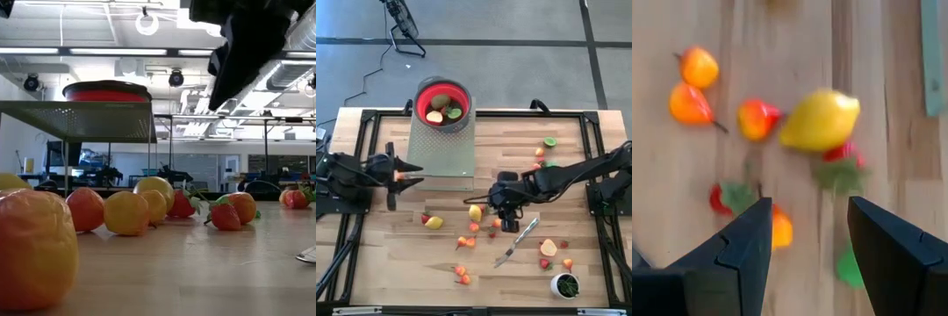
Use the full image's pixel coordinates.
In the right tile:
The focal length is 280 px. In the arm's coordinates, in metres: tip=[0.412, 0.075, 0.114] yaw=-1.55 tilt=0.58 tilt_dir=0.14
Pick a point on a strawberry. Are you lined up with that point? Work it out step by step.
Strawberry: pixel (844, 153)
Spot straight below the gripper: (813, 212)
Gap right in the picture ≈ 0.023 m
Gap up in the picture ≈ 0.041 m
Picture right, in the arm's axes = (cos(yaw), sin(yaw)) = (cos(-1.55), sin(-1.55)) = (0.021, -1.000)
Picture up, in the arm's axes = (-sin(yaw), cos(yaw)) = (1.000, 0.021)
Move = gap right · picture right + gap up · picture up = 0.023 · (0.021, -1.000) + 0.041 · (1.000, 0.021) = (0.041, -0.022) m
Target = tip + move = (0.412, 0.075) + (0.041, -0.022) = (0.453, 0.053) m
Distance to move = √(0.041² + (-0.022)²) = 0.047 m
Lined up (within 0.02 m)? 0.047 ≥ 0.02, so no
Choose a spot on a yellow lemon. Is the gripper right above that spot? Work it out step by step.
Yellow lemon: pixel (821, 120)
Spot straight below the gripper: (813, 212)
Gap right in the picture ≈ 0.006 m
Gap up in the picture ≈ 0.063 m
Picture right, in the arm's axes = (cos(yaw), sin(yaw)) = (cos(-1.55), sin(-1.55)) = (0.021, -1.000)
Picture up, in the arm's axes = (-sin(yaw), cos(yaw)) = (1.000, 0.021)
Move = gap right · picture right + gap up · picture up = 0.006 · (0.021, -1.000) + 0.063 · (1.000, 0.021) = (0.063, -0.005) m
Target = tip + move = (0.412, 0.075) + (0.063, -0.005) = (0.475, 0.070) m
Distance to move = √(0.063² + (-0.005)²) = 0.063 m
Lined up (within 0.02 m)? 0.063 ≥ 0.02, so no
